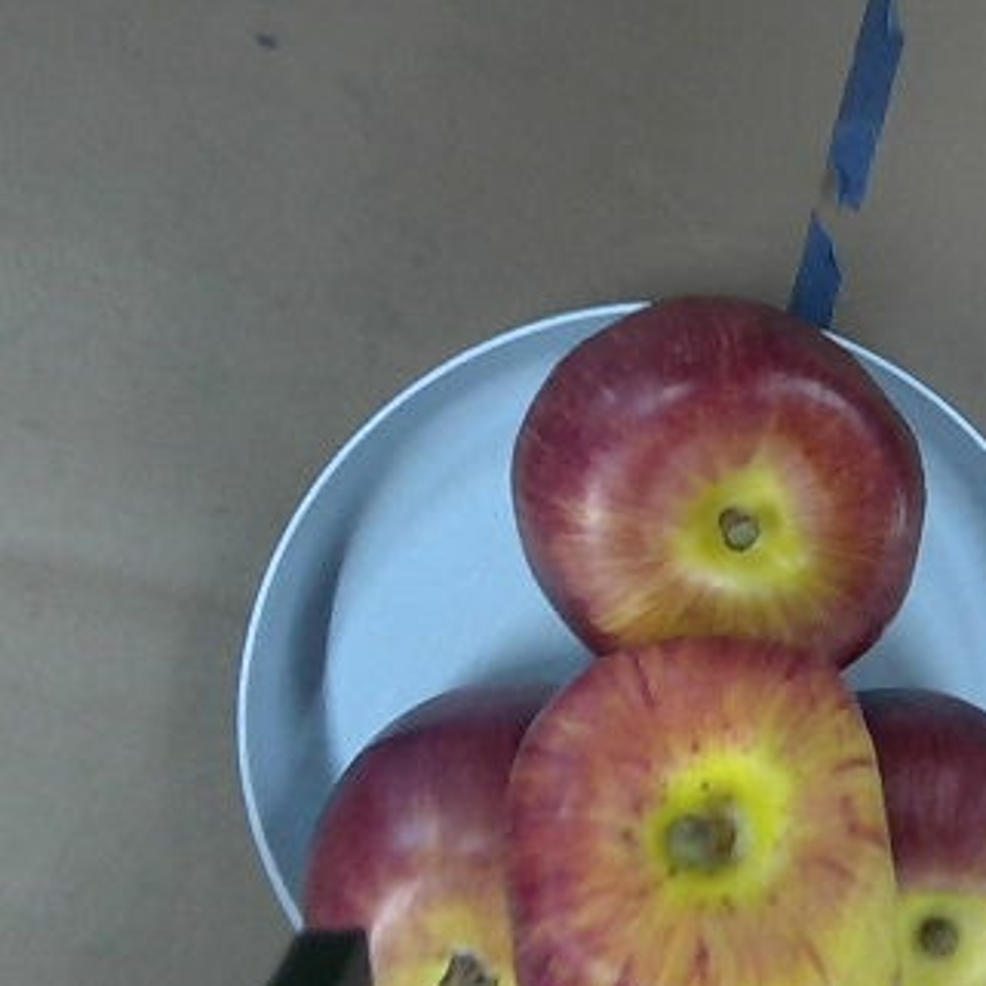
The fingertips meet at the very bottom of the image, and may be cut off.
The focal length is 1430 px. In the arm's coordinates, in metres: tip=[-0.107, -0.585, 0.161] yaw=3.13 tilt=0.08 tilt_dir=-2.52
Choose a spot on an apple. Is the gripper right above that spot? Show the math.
Apple: at (720, 477)
Spot straight below the gripper: (755, 809)
Gap right in the picture ≈ -0.002 m
Gap up in the picture ≈ 0.047 m
Picture right, in the arm's axes = (cos(yaw), sin(yaw)) = (cos(3.13), sin(3.13)) = (-1.000, 0.012)
Picture up, in the arm's axes = (-sin(yaw), cos(yaw)) = (-0.012, -1.000)
Move = gap right · picture right + gap up · picture up = -0.002 · (-1.000, 0.012) + 0.047 · (-0.012, -1.000) = (0.001, -0.047) m
New position = tip + move = (-0.107, -0.585) + (0.001, -0.047) = (-0.106, -0.632) m
Distance to move = √(0.001² + (-0.047)²) = 0.047 m
Lined up (within 0.02 m)? 0.047 ≥ 0.02, so no
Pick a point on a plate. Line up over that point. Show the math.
Plate: at (397, 594)
Spot straight below the gripper: (755, 809)
Gap right in the picture ≈ -0.068 m
Gap up in the picture ≈ 0.017 m
Picture right, in the arm's axes = (cos(yaw), sin(yaw)) = (cos(3.13), sin(3.13)) = (-1.000, 0.012)
Picture up, in the arm's axes = (-sin(yaw), cos(yaw)) = (-0.012, -1.000)
Move = gap right · picture right + gap up · picture up = -0.068 · (-1.000, 0.012) + 0.017 · (-0.012, -1.000) = (0.068, -0.018) m
New position = tip + move = (-0.107, -0.585) + (0.068, -0.018) = (-0.039, -0.603) m
Distance to move = √(0.068² + (-0.018)²) = 0.070 m
Lined up before moving (within 0.02 m)? 0.070 ≥ 0.02, so no
